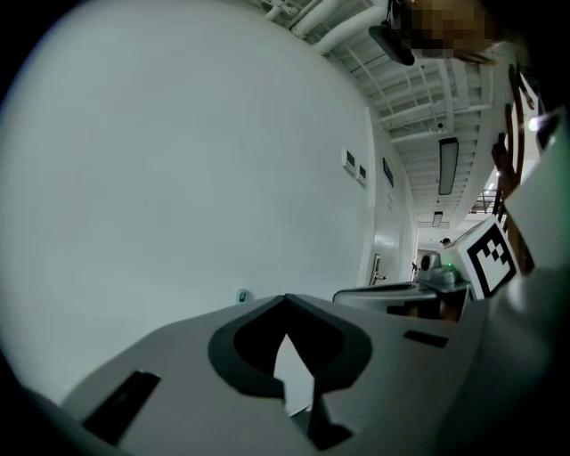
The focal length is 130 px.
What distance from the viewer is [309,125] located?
0.36 meters

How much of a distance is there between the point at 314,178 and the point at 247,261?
0.29 m

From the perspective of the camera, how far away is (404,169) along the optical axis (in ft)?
5.24

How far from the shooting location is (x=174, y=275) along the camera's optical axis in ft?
0.61

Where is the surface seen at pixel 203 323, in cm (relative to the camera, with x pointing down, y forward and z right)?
(5.1, 5.7, -4.4)

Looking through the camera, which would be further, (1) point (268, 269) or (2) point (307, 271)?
(2) point (307, 271)

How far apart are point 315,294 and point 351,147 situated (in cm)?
62.2

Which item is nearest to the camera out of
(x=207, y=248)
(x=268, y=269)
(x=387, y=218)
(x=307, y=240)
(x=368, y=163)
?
(x=207, y=248)

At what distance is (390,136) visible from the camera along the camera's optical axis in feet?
3.70

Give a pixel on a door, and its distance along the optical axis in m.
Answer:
[376,269], 0.684 m

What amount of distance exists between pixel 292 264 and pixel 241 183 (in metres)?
0.23

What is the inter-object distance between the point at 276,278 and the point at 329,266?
0.21m

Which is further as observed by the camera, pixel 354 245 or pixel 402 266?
pixel 402 266

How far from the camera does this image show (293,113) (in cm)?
32.8

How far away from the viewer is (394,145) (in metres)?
1.27

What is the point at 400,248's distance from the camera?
1.20m

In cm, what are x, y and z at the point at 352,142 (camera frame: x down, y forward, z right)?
(-40.3, 52.5, 31.6)

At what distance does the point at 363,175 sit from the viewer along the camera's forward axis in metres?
0.56
